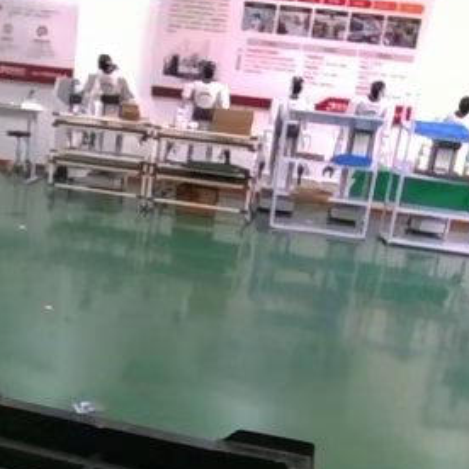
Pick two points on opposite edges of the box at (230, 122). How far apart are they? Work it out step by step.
Real size ≈ 40.3 cm
Opposite edges: (211, 122), (254, 122)
Apparent size = 254 - 211 = 43 px
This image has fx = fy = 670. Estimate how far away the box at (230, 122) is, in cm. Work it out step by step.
Distance from the camera = focal length · real size / apparent size = 670 · 40.3 / 43 = 627.9 cm
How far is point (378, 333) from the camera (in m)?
3.837
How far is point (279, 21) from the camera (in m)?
6.571
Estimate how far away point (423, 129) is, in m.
6.026
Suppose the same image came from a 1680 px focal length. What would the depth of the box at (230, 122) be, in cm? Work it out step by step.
Distance from the camera = focal length · real size / apparent size = 1680 · 40.3 / 43 = 1574.5 cm
